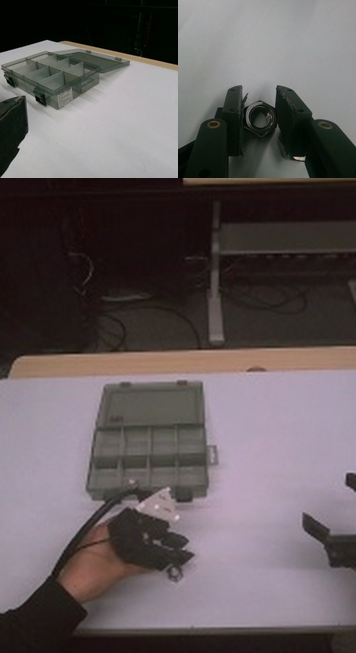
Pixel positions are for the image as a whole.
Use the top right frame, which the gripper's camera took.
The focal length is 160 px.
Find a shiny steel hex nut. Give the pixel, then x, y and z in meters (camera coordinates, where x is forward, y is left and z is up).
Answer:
[259, 118], at (0.099, 0.005, -0.018)

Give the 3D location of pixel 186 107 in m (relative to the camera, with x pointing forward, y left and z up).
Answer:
(0.102, 0.054, -0.012)

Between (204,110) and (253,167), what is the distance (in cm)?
4.9

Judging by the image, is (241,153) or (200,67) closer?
(241,153)

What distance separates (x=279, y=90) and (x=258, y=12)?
3.66 inches

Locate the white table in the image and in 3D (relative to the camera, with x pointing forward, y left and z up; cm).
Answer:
(274, 44), at (14.0, -0.6, 3.8)

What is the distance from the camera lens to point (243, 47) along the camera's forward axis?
13.1cm

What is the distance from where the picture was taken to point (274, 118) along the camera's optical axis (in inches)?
3.66

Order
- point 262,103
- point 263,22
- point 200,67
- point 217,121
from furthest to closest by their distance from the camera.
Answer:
1. point 263,22
2. point 200,67
3. point 262,103
4. point 217,121

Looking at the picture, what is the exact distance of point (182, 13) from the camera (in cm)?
12.8

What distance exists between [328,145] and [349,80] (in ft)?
0.343

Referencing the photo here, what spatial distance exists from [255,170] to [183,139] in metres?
0.049

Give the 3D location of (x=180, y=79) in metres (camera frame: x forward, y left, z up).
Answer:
(0.108, 0.062, 0.007)

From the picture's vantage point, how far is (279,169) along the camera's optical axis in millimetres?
106

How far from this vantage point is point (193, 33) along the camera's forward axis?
0.124 metres

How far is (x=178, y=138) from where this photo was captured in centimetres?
9.4

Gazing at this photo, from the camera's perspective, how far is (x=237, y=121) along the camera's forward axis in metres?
0.070

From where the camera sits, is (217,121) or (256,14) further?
(256,14)

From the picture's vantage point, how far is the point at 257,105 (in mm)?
93
